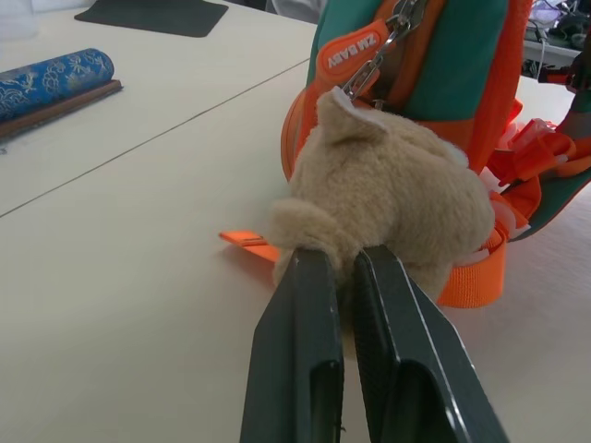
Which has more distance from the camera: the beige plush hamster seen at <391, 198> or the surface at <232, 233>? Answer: the surface at <232, 233>
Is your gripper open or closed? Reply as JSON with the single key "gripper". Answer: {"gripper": "closed"}
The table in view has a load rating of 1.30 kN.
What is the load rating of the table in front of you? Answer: The table's load rating is 1.30 kN.
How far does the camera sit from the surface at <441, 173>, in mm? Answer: approximately 96 millimetres
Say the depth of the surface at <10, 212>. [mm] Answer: approximately 222 millimetres
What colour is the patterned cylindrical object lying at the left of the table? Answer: The patterned cylindrical object is blue.
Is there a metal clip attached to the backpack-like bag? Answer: Yes, there is.
